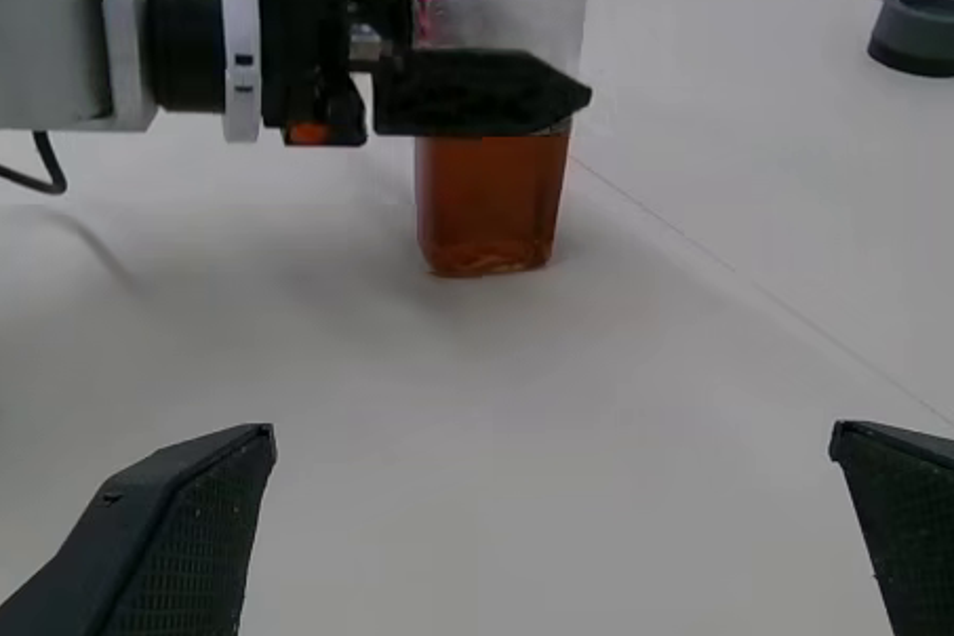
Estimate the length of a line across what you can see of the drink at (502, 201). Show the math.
Physical size ≈ 5.8 cm
Endpoints: (417, 210), (562, 195)
Size in the image = √((562 - 417)² + (210 - 195)²) = 146 px
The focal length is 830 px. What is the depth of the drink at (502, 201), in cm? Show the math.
Distance = focal length × physical size / size in the image = 830 × 5.8 / 146 = 33.0 cm
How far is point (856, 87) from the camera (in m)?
0.51
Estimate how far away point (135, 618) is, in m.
0.07
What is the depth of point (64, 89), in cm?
25.0
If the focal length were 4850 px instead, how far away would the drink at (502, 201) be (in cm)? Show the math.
Distance = focal length × physical size / size in the image = 4850 × 5.8 / 146 = 192.7 cm
